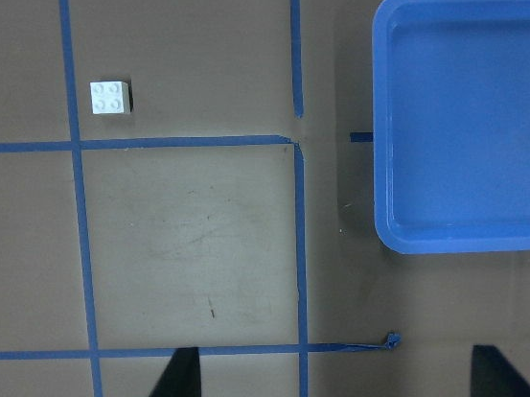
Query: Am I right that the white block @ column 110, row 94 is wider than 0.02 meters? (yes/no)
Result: Yes
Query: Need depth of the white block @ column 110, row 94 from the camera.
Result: ~45.8 centimeters
